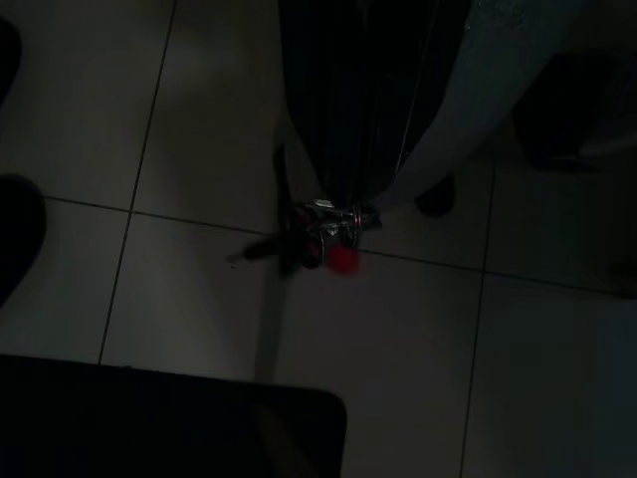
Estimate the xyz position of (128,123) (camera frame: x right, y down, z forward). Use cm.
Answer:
(-28.7, -18.6, 59.9)

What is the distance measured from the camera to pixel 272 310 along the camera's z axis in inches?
24.11

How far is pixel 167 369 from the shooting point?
58.3cm

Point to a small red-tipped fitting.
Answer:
(333,249)

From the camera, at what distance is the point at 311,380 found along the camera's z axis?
24.28 inches

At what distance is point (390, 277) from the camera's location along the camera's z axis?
2.105 feet

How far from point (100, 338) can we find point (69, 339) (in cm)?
4.2

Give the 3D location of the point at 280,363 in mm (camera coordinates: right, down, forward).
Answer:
(-58, 182, 611)

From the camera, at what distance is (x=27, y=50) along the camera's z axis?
0.591 m

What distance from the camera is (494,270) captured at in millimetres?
669

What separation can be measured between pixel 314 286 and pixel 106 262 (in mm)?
312

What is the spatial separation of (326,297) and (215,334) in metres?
0.179

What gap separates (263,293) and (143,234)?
0.652 ft

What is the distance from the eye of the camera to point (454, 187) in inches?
26.11

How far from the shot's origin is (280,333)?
61.3 centimetres
